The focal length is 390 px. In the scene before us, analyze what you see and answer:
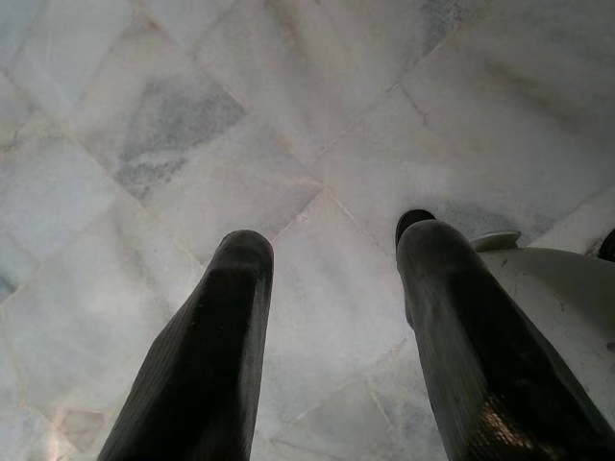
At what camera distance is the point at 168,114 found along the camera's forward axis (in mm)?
679

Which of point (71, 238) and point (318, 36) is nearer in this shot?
point (318, 36)

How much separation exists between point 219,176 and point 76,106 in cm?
30.0

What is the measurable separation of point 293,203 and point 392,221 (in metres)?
0.17

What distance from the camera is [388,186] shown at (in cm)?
63.2

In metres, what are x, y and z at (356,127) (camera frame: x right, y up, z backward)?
(0.073, 0.167, -0.632)

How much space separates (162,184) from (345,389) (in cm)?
47.9

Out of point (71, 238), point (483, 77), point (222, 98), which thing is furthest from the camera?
point (71, 238)

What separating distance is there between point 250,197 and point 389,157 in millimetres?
241

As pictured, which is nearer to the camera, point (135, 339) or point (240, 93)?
point (240, 93)

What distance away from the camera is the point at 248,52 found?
25.49 inches

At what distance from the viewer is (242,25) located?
64.5cm

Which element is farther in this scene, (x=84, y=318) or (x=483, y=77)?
(x=84, y=318)

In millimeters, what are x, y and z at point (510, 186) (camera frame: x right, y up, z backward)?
(312, 68, -608)

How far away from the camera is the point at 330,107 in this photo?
635 mm

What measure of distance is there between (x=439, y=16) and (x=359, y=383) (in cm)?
60.8

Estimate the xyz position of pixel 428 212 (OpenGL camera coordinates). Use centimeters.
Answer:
(18.7, 2.9, -62.3)

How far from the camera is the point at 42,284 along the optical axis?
2.475 feet

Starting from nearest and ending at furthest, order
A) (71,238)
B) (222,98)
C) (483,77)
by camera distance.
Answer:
(483,77) < (222,98) < (71,238)

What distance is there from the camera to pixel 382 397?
66.5cm

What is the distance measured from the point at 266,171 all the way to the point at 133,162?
0.25 metres

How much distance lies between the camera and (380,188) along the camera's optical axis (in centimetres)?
63.4

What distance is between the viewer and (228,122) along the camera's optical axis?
0.66 metres
